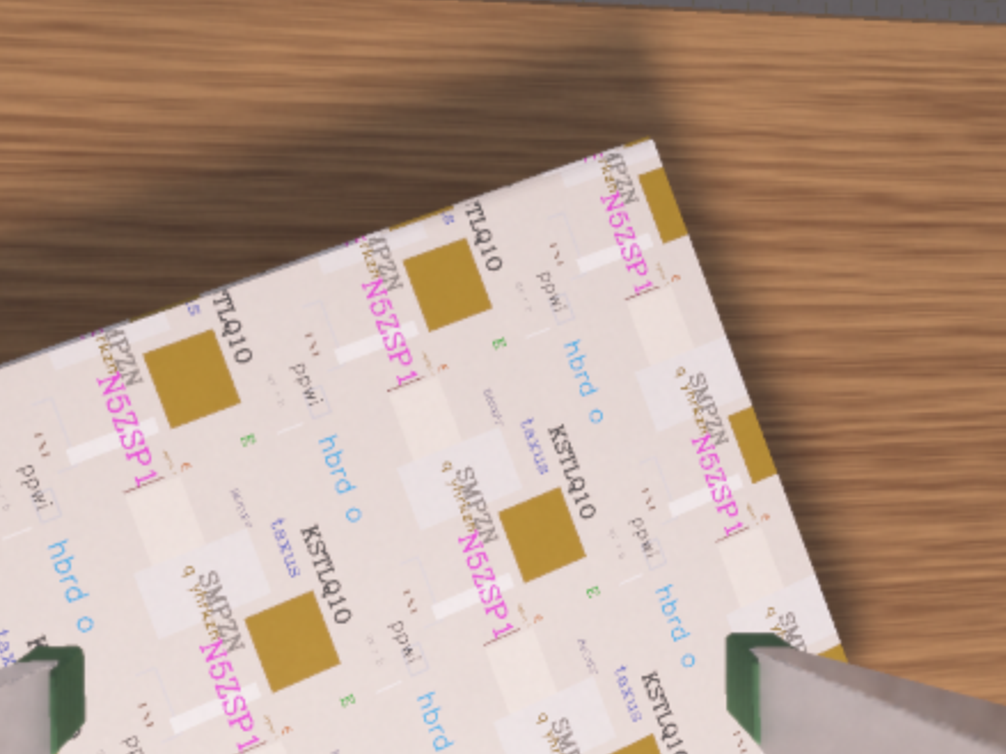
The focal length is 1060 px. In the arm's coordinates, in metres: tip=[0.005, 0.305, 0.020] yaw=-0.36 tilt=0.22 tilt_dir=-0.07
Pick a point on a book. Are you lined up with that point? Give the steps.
Book: at (331, 530)
Going straight down, the gripper lands at: (344, 613)
Error right in the picture: about -0.002 m
Error up in the picture: about 0.017 m
Picture right, in the arm's axes = (cos(yaw), sin(yaw)) = (cos(-0.36), sin(-0.36)) = (0.936, -0.352)
Picture up, in the arm's axes = (-sin(yaw), cos(yaw)) = (0.352, 0.936)
Move = error right * picture right + error up * picture up = -0.002 * (0.936, -0.352) + 0.017 * (0.352, 0.936) = (0.004, 0.017) m
Goal = tip + move = (0.005, 0.305) + (0.004, 0.017) = (0.009, 0.322) m
Length of the move = sqrt(0.004^2 + 0.017^2) = 0.017 m
Lined up (within 0.02 m)? 0.017 < 0.02, so yes
